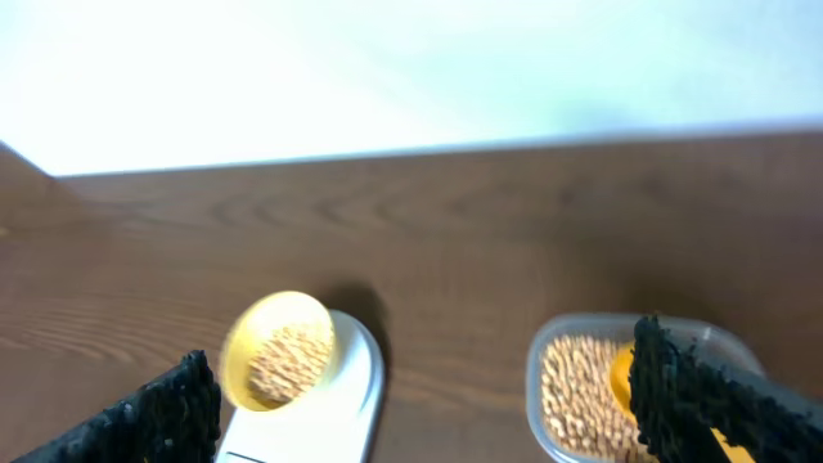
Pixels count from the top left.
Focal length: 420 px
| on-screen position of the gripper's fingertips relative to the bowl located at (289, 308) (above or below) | Below |
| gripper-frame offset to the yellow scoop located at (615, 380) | Right 166 mm; down 178 mm; forward 183 mm |
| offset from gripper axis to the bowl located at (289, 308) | Left 124 mm; down 184 mm |
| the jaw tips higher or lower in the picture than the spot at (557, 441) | Higher |
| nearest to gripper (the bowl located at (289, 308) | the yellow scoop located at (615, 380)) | The yellow scoop |
